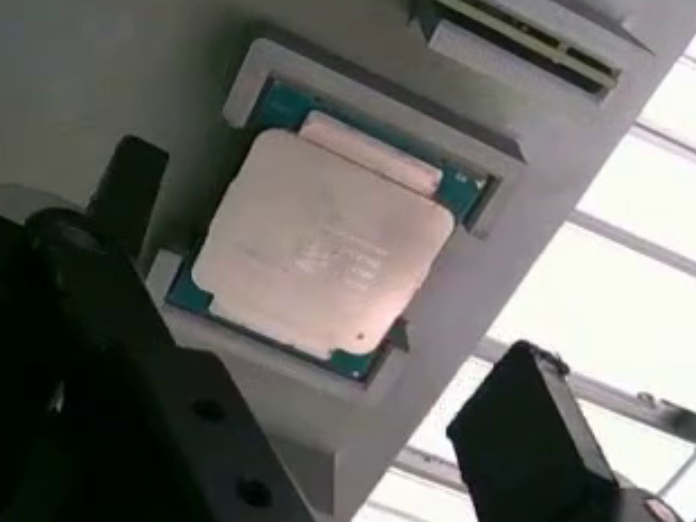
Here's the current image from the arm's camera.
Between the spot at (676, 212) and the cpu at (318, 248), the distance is 8.1 centimetres.
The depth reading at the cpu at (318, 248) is 17.9 centimetres.
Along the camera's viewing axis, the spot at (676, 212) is 20.1 centimetres out.
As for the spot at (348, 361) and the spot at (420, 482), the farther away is the spot at (420, 482).
